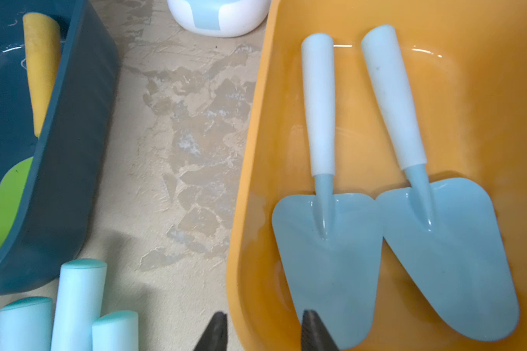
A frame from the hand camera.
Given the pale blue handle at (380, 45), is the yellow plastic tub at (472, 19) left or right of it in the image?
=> right
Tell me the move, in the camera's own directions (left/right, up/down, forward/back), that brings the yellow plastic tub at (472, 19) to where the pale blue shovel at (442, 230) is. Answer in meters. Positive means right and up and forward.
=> [-0.039, -0.139, -0.023]
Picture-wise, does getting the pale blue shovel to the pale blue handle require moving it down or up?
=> up
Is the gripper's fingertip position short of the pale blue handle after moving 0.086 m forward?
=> yes
